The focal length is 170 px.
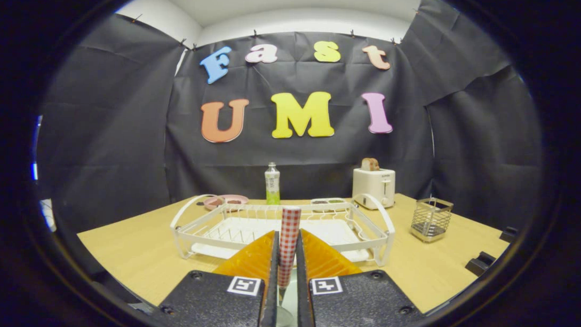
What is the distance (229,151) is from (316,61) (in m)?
0.886

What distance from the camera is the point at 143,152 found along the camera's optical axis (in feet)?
2.359

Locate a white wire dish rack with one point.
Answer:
(371, 224)

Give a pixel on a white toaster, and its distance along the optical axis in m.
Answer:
(373,186), 0.595 m

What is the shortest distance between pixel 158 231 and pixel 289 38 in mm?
1507

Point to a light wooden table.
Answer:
(130, 250)

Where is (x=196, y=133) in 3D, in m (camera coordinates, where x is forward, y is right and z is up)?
(0.955, -0.596, 0.219)

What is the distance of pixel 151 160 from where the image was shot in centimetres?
78.0

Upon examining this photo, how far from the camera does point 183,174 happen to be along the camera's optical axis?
93.6 cm

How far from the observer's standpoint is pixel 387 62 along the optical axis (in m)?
0.920

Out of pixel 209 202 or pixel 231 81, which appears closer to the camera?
pixel 209 202

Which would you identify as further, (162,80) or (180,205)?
(162,80)

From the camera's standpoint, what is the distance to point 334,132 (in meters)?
0.956

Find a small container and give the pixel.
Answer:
(328, 202)

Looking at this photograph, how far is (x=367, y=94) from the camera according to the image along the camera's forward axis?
0.941 meters

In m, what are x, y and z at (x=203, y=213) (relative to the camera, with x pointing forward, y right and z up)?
(0.600, -0.352, -0.230)

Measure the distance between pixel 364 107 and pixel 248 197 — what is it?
0.934 m

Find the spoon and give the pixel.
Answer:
(288, 245)

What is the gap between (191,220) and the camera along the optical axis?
50.1 centimetres

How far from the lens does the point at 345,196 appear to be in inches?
37.17

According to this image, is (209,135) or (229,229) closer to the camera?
(229,229)

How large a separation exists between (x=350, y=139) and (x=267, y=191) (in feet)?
1.906

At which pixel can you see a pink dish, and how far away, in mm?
(229, 199), 799 mm
